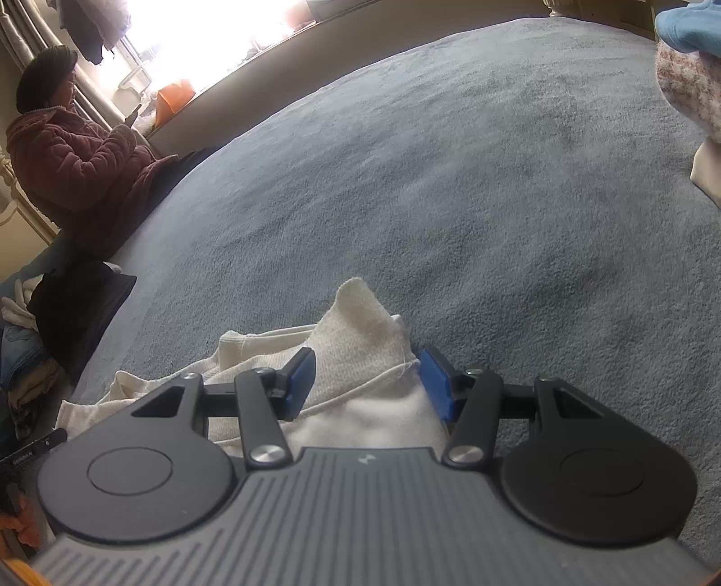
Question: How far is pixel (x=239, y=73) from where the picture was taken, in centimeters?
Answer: About 121.5 cm.

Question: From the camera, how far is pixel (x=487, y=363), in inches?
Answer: About 6.6 in.

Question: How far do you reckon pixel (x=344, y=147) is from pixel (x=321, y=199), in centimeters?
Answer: About 10.6 cm.

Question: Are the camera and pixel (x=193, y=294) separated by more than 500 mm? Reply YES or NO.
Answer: NO.

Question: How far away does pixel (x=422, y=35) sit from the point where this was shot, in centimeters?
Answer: About 109.5 cm.

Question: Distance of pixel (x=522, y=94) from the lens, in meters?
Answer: About 0.322 m.

